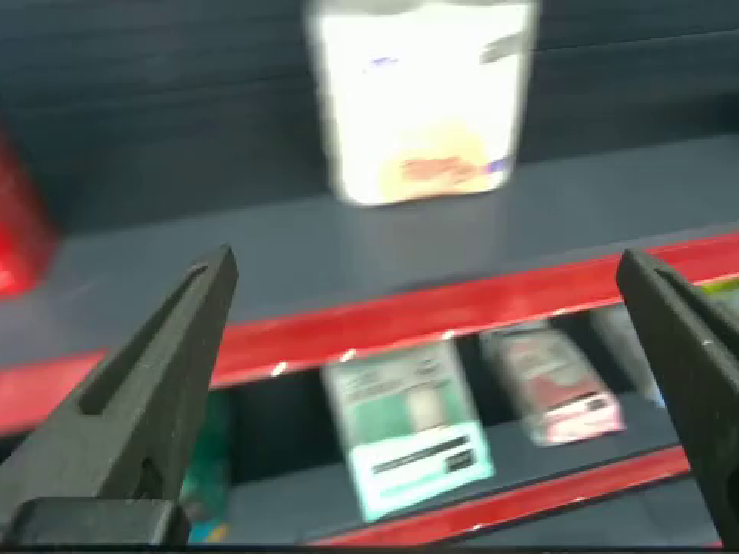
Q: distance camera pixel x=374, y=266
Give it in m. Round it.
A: It's roughly 0.39 m from the lens.
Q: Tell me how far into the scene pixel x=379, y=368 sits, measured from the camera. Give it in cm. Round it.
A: Pixel x=379, y=368 sits about 69 cm away.
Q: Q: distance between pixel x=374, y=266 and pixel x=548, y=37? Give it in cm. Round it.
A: About 40 cm.
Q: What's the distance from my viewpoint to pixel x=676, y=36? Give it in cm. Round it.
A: Maybe 62 cm.
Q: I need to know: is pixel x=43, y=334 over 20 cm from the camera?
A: Yes
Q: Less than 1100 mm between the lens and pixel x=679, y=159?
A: Yes
